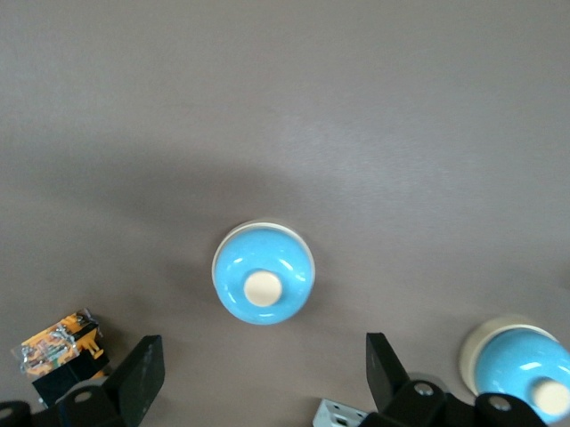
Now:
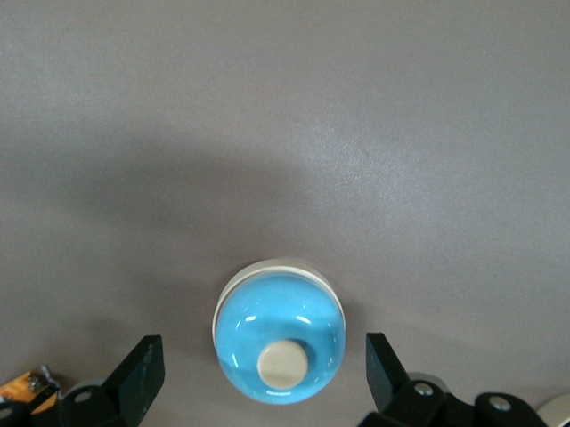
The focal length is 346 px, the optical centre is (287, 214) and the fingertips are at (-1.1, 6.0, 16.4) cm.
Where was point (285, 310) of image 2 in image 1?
[264, 253]
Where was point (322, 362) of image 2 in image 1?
[294, 289]
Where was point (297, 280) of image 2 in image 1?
[275, 232]
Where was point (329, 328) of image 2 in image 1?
[299, 266]
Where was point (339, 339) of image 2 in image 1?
[307, 274]
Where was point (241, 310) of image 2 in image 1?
[231, 255]
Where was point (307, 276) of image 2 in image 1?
[283, 229]
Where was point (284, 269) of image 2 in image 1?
[264, 225]
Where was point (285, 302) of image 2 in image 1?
[265, 247]
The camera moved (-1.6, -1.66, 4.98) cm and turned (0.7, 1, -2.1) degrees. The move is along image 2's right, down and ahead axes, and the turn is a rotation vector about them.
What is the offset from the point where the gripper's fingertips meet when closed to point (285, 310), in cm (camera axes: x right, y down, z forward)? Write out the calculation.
Match in image 1: (264, 253)
Lens distortion: small
With the camera's turn undone = (264, 253) rotated by (-0.7, -1, 2.1) degrees = (256, 256)
Shift in y = 256 - 310 = -54 px
Pixels from centre = 256 - 214 = 42 px
Depth = (focal length * move down - pixels from centre * move ahead) / shift = (346 * (-1.66) - 42 * 4.98) / (-54) = (-574.36 - 209.16) / (-54) = -783.52 / (-54) = 14.5 cm
Right of the camera = (x - centre x) * depth / focal length = (285 - 287) * 14.5 / 346 = -0.1 cm
Down from the camera = (y - centre y) * depth / focal length = (310 - 214) * 14.5 / 346 = 4.0 cm
From the fingertips = (right, down, depth) - fingertips = (-0.1, 4.0, 14.5) - (-1.1, 6.0, 16.4) = (1.0, -2.0, -1.9) cm
Between the fingers? no
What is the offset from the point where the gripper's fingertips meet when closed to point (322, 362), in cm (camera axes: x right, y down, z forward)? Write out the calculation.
Match in image 1: (294, 289)
Lens distortion: small
With the camera's turn undone = (294, 289) rotated by (-0.7, -1, 2.1) degrees = (285, 294)
Shift in y = 294 - 362 = -68 px
Pixels from centre = 294 - 214 = 80 px
Depth = (focal length * move down - pixels from centre * move ahead) / shift = (346 * (-1.66) - 80 * 4.98) / (-68) = (-574.36 - 398.4) / (-68) = -972.76 / (-68) = 14.3 cm
Right of the camera = (x - centre x) * depth / focal length = (322 - 287) * 14.3 / 346 = 1.4 cm
Down from the camera = (y - centre y) * depth / focal length = (362 - 214) * 14.3 / 346 = 6.1 cm
From the fingertips = (right, down, depth) - fingertips = (1.4, 6.1, 14.3) - (-1.1, 6.0, 16.4) = (2.5, 0.1, -2.1) cm
Between the fingers? maybe
